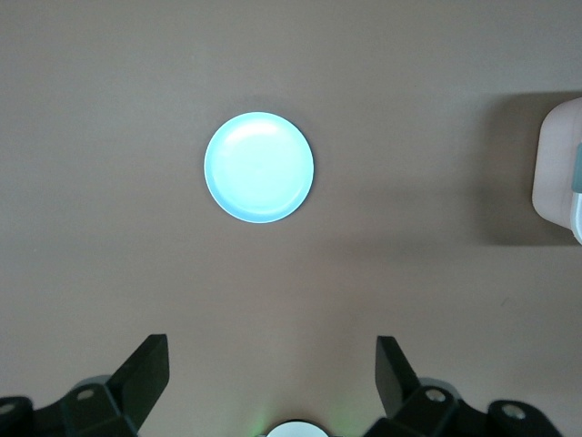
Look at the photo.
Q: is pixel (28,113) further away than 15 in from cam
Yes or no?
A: yes
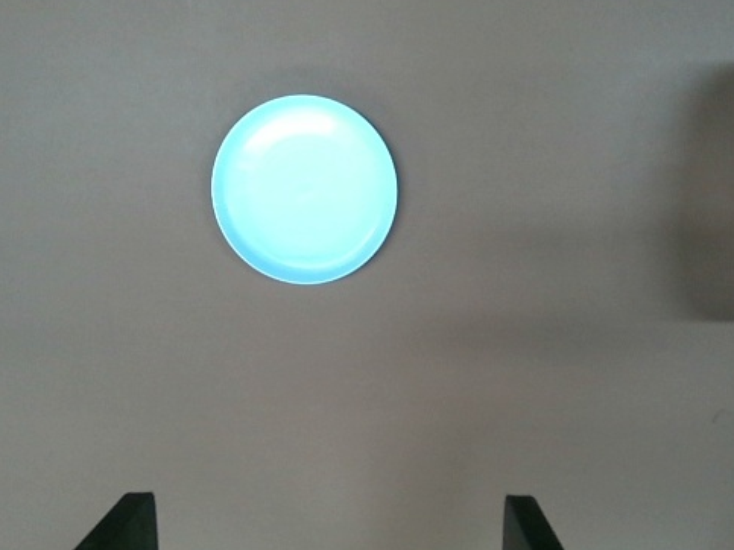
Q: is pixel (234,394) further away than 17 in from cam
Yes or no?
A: yes
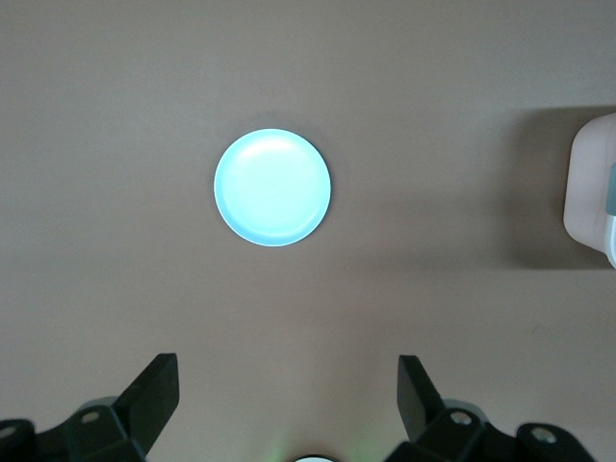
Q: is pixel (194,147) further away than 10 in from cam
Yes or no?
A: yes
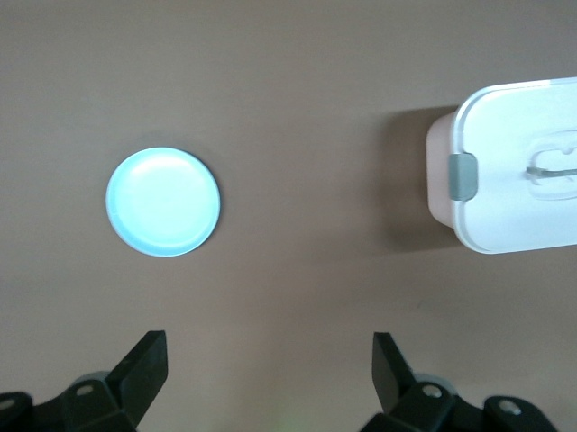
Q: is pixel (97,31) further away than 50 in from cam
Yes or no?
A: no
